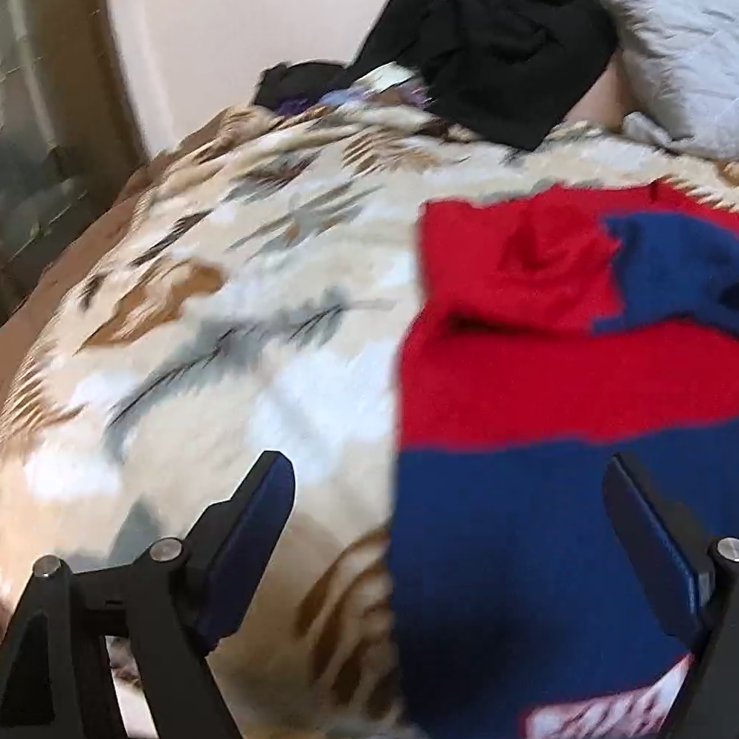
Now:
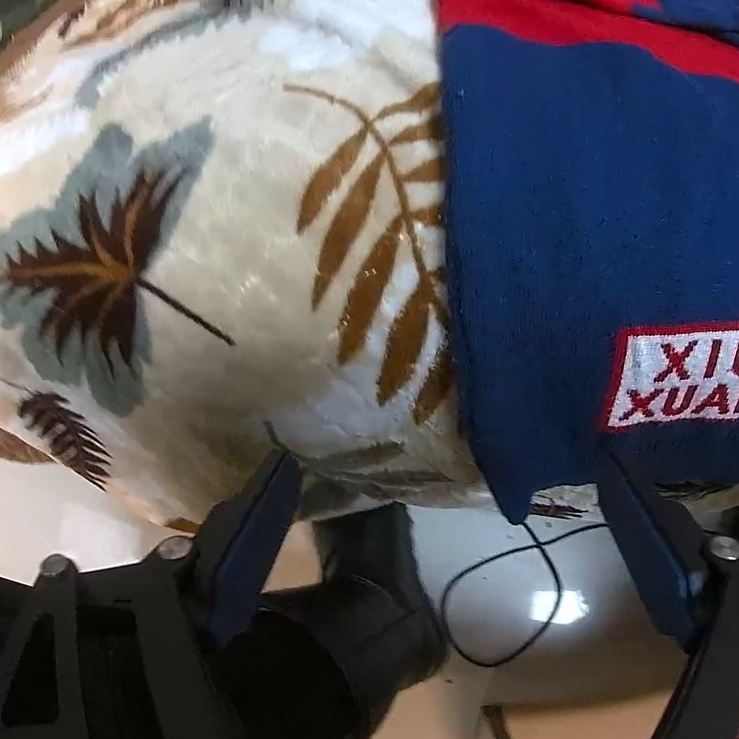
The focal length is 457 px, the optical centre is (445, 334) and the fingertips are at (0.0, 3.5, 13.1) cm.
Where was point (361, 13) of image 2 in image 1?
[331, 402]
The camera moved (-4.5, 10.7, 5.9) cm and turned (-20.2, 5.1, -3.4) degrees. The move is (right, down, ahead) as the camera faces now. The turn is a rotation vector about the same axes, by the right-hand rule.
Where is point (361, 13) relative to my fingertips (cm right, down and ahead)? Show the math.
Same point in image 1: (331, 402)
Lens distortion: too large to triangulate
Depth: about 18.8 cm
Right of the camera: about -4.3 cm
Down from the camera: about -16.4 cm
From the fingertips = (right, down, depth) - fingertips = (-4.3, -16.4, 18.8) - (0.0, 3.5, 13.1) = (-4.3, -19.9, 5.7) cm
Would the fingertips close on that exact spot? no
